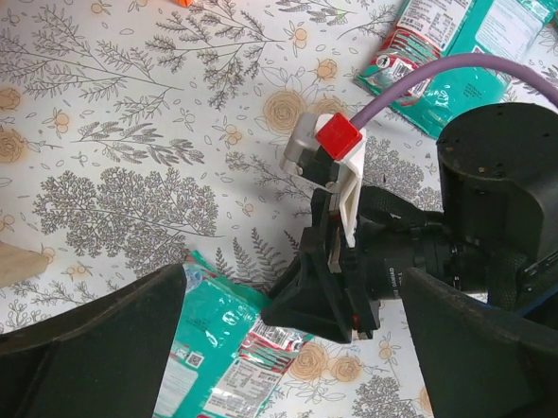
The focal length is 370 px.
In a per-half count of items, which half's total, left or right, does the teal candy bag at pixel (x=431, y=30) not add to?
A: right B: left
B: left
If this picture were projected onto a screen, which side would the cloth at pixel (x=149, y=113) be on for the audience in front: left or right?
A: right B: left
B: left
